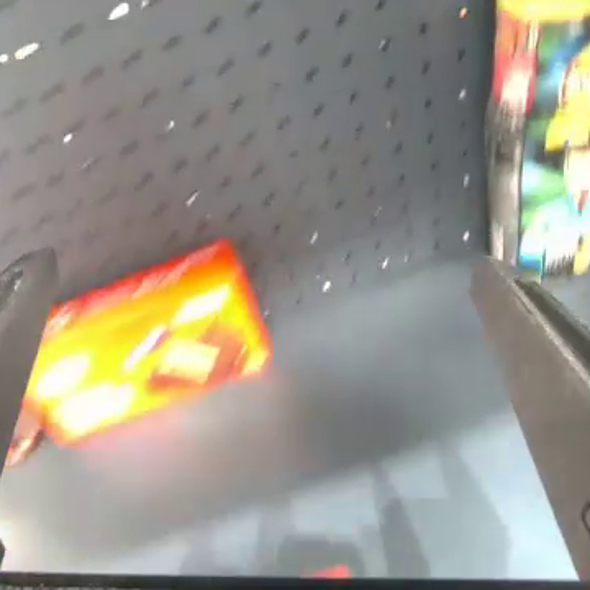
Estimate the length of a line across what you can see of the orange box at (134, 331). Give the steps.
Actual span ≈ 8.9 cm
Endpoints: (116, 284), (162, 405)
Span in the image = √((162 - 116)² + (405 - 284)²) = 129 px
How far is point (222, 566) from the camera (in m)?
0.299
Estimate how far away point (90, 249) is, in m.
0.328
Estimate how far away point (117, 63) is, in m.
0.268
